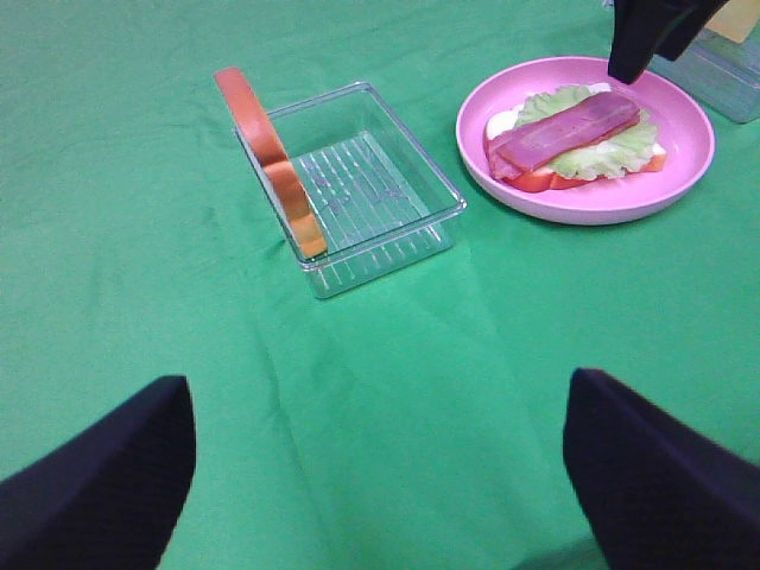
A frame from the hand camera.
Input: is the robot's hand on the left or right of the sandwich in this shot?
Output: left
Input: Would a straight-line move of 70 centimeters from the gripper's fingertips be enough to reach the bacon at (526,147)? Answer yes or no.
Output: yes
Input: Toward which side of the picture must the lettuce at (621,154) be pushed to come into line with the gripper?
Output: left
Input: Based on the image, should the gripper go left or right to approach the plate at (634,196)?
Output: right
